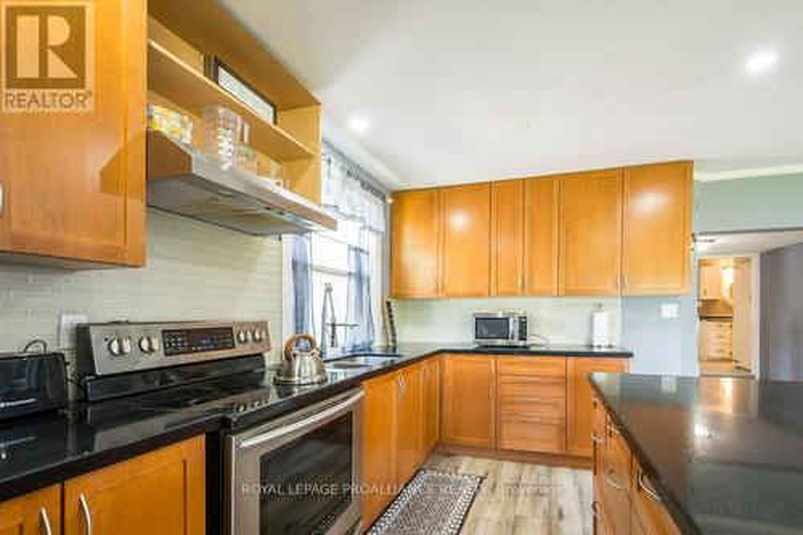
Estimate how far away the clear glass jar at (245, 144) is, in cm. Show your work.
Endpoints: (243, 121), (250, 171)
True span ≈ 21.4 cm
Apparent span = √((250 − 243)² + (171 − 121)²) = 50 px
Focal length ≈ 430 px
Depth = focal length × true span / apparent span = 430 × 21.4 / 50 = 184.0 cm
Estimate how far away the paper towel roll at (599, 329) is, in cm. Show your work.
Endpoints: (600, 311), (600, 347)
True span ≈ 30.1 cm
Apparent span = 347 − 311 = 36 px
Depth = focal length × true span / apparent span = 430 × 30.1 / 36 = 359.5 cm
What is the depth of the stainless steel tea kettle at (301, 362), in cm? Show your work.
Endpoints: (275, 375), (327, 375)
True span ≈ 20.9 cm
Apparent span = 327 − 275 = 52 px
Depth = focal length × true span / apparent span = 430 × 20.9 / 52 = 172.8 cm
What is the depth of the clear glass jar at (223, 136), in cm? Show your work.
Endpoints: (223, 107), (223, 165)
True span ≈ 23.0 cm
Apparent span = 165 − 107 = 58 px
Depth = focal length × true span / apparent span = 430 × 23.0 / 58 = 170.5 cm
